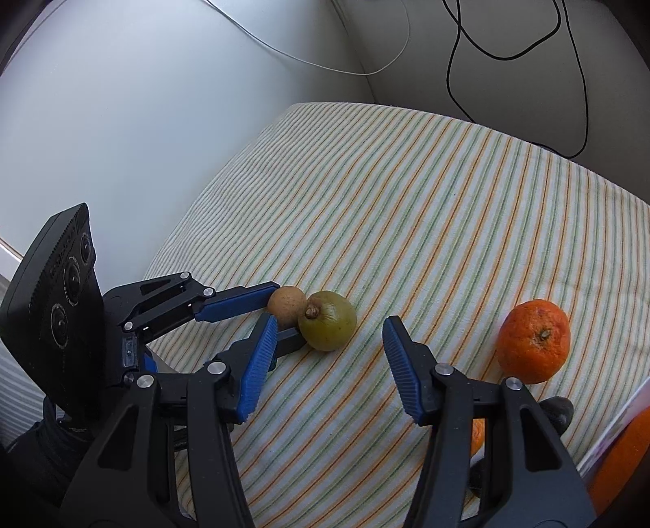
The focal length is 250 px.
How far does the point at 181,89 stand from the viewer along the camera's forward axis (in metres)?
0.216

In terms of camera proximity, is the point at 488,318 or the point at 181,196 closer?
the point at 488,318

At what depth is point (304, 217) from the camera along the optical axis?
0.189m

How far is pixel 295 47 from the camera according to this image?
282 mm

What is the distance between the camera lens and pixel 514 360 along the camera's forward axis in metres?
0.074

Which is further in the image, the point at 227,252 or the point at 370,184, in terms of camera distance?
the point at 227,252

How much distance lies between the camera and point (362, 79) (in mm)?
396

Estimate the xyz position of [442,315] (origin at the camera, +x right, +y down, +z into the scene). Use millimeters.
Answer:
(61, 27, 118)

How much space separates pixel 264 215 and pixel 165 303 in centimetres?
11.3

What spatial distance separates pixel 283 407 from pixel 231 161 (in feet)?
0.961

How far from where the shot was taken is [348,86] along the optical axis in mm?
387

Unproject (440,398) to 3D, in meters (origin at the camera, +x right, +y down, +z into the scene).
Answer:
(0.036, 0.043, 0.065)

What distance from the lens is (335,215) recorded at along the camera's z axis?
178 millimetres

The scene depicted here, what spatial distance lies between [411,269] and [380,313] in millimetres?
31

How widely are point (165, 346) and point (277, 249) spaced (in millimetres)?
141

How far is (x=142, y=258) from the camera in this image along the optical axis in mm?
282

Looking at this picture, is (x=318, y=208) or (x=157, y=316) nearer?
(x=157, y=316)
